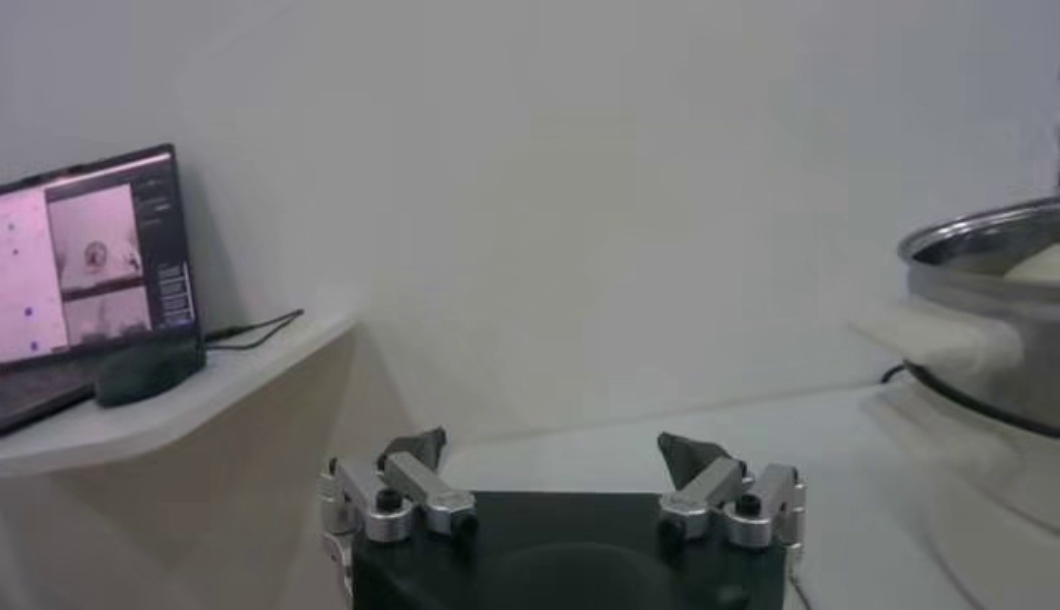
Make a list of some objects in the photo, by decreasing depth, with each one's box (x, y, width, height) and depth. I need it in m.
1. black laptop: [0, 144, 200, 290]; 0.694 m
2. black computer mouse: [94, 341, 111, 67]; 0.476 m

